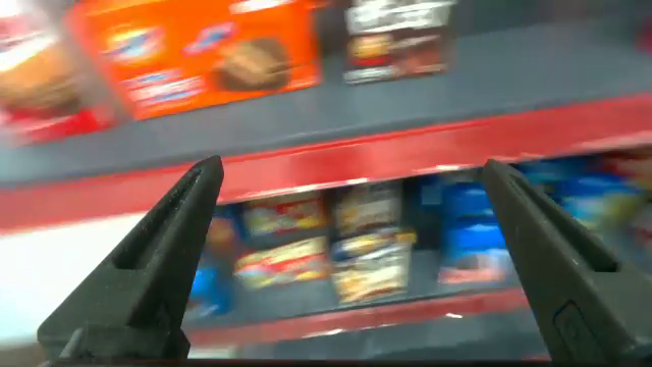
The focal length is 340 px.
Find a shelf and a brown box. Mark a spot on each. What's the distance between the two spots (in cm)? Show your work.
Shelf: at (102, 199), depth ≈ 30.9 cm
Brown box: at (396, 41), depth ≈ 28.9 cm
Difference in the image plane ≈ 30.2 cm
Depth difference = 30.9 − 28.9 = 2.0 cm
Total distance = √(difference in the image plane² + depth difference²) = √(30.2² + 2.0²) = 30.3 cm
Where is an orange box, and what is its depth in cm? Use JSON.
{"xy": [194, 46], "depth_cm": 28.0}
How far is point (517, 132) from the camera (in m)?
0.28
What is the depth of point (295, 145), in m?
0.28
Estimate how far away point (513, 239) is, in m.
0.10
